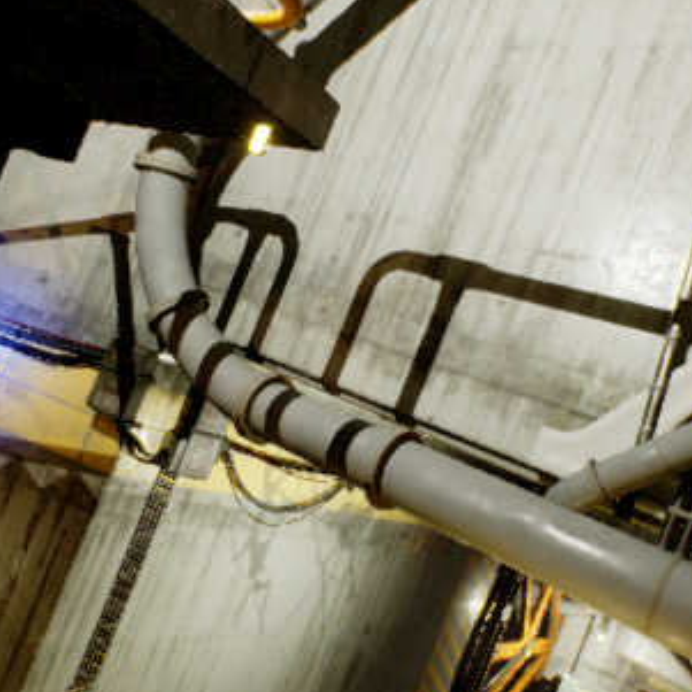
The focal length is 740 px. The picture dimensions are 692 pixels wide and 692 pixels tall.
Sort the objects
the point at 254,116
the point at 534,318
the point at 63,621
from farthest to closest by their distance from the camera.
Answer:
the point at 63,621, the point at 534,318, the point at 254,116

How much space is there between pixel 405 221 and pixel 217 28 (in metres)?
4.13

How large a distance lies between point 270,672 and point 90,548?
4657 millimetres

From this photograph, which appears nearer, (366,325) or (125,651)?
(366,325)

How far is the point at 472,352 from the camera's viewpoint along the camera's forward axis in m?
5.89

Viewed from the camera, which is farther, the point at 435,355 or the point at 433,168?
the point at 433,168

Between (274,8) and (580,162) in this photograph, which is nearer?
(580,162)

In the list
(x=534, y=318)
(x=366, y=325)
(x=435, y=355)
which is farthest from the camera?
(x=366, y=325)

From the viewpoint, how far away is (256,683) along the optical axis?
1128 cm

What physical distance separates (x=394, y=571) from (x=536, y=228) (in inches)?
364

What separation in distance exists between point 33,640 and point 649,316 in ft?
23.6

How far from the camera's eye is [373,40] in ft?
24.5

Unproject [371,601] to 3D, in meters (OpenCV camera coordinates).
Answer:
(0.42, 4.62, 13.23)

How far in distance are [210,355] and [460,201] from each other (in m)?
2.61

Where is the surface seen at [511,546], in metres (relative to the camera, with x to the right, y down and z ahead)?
(1.05, 1.28, 4.72)

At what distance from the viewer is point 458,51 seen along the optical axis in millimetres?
6808

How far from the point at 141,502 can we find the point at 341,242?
402 cm

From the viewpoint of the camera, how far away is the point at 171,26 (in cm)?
247

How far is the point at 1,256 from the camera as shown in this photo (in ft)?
27.4

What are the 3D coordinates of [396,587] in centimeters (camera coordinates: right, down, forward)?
(91, 455, 1380)

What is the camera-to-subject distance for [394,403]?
6174 millimetres

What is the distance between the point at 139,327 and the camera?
824 cm

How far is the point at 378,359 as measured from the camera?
251 inches
